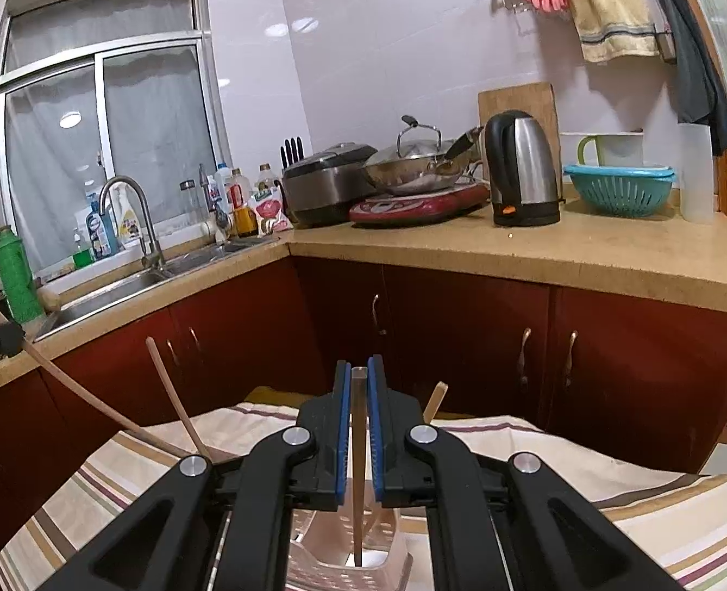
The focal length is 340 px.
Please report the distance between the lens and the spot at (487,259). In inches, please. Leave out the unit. 19.4
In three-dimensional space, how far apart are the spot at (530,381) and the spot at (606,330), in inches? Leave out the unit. 6.6
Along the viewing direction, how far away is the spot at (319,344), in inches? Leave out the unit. 41.1
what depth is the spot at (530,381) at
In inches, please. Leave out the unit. 20.1
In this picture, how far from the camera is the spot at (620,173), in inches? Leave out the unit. 18.7
